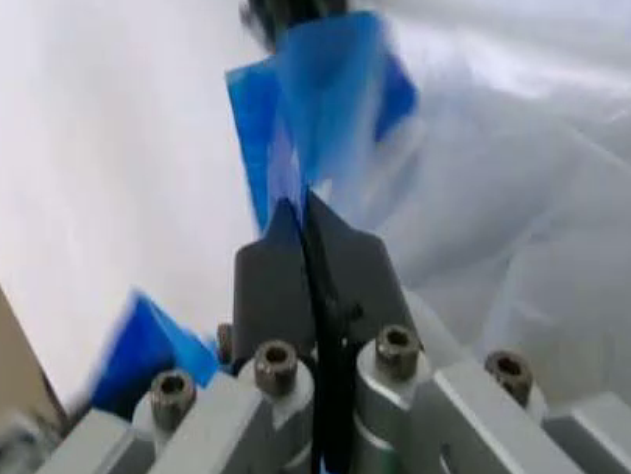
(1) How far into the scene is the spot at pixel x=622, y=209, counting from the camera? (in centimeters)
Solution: 23.2
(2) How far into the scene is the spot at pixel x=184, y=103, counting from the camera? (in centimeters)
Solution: 39.4
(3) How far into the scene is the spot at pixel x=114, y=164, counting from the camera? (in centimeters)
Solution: 48.0
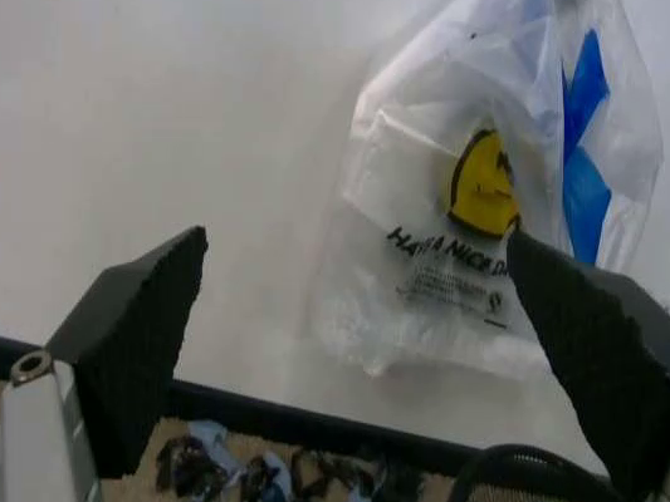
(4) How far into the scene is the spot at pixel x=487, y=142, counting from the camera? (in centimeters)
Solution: 40.5
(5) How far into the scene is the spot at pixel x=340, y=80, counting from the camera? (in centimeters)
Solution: 42.5
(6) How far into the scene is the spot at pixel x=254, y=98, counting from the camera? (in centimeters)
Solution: 42.2
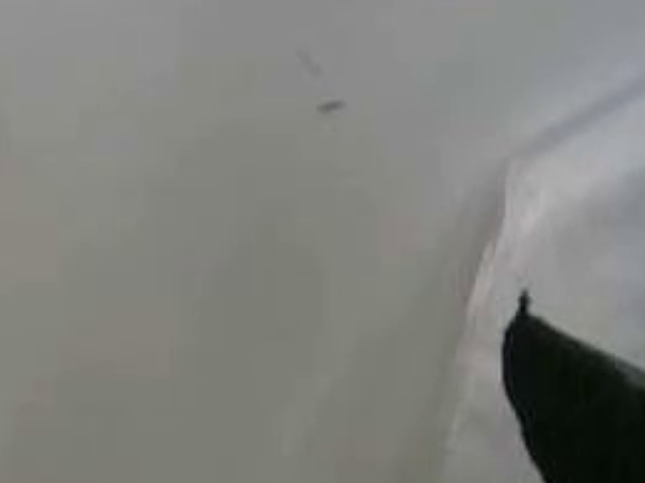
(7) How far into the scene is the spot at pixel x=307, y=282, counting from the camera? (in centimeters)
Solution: 43.3
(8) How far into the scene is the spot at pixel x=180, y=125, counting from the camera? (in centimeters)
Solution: 40.8
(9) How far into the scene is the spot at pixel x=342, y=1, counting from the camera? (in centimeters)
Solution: 40.7
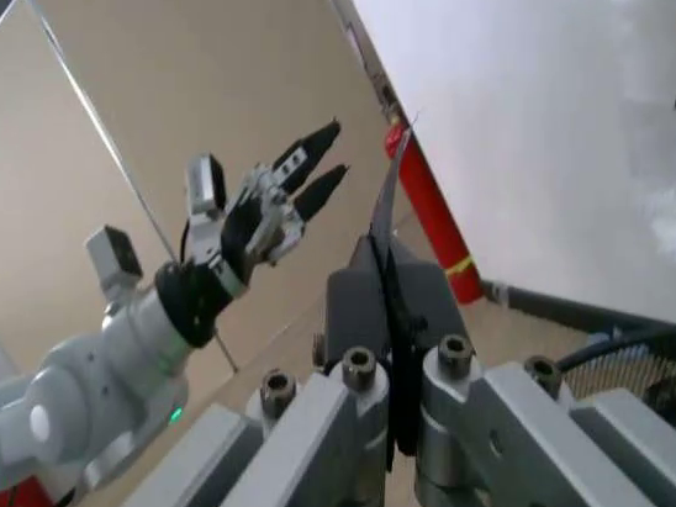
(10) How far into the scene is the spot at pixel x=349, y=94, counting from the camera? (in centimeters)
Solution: 223.8
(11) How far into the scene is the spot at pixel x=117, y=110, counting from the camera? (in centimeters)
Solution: 209.9
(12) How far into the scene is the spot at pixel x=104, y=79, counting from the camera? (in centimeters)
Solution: 207.4
